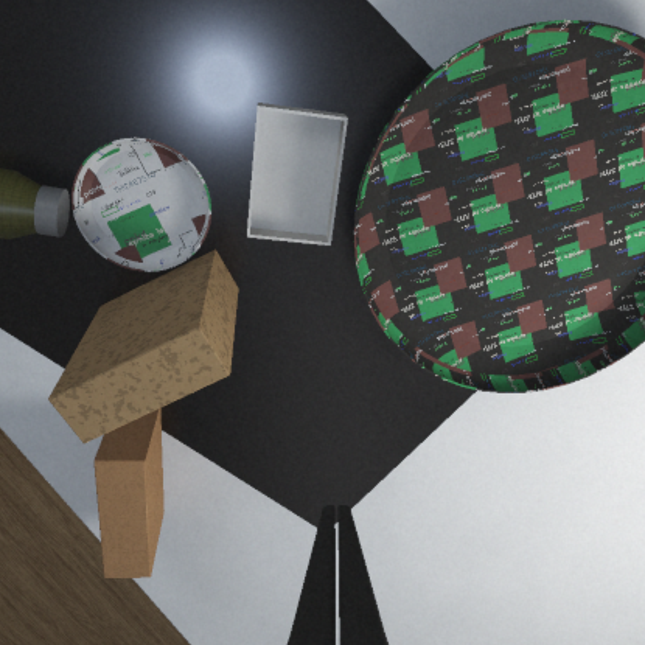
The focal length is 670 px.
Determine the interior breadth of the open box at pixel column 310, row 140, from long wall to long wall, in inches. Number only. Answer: 2.0
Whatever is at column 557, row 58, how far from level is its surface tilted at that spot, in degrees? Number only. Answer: 24
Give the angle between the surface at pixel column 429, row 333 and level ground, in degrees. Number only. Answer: 28
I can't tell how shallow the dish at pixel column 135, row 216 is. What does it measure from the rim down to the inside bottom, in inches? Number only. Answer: 0.4
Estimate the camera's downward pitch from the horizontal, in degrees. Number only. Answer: 65
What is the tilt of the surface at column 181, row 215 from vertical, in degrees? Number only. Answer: 90
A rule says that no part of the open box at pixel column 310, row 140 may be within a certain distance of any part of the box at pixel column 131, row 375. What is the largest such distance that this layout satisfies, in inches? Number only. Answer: 1.0
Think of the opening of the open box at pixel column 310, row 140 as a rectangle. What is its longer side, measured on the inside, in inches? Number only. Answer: 3.1
